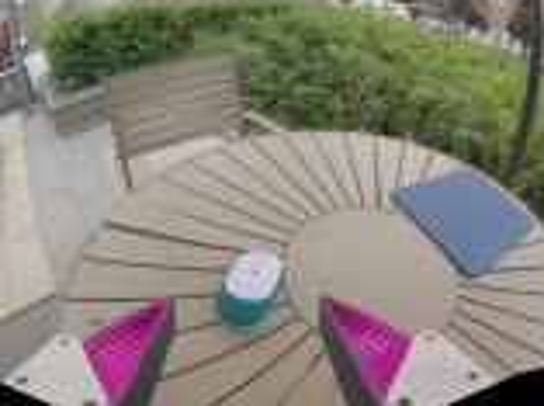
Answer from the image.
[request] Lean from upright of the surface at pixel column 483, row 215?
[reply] Roughly 90°.
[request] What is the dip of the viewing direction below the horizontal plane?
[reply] Roughly 37°.
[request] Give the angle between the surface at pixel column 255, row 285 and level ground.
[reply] Roughly 8°.
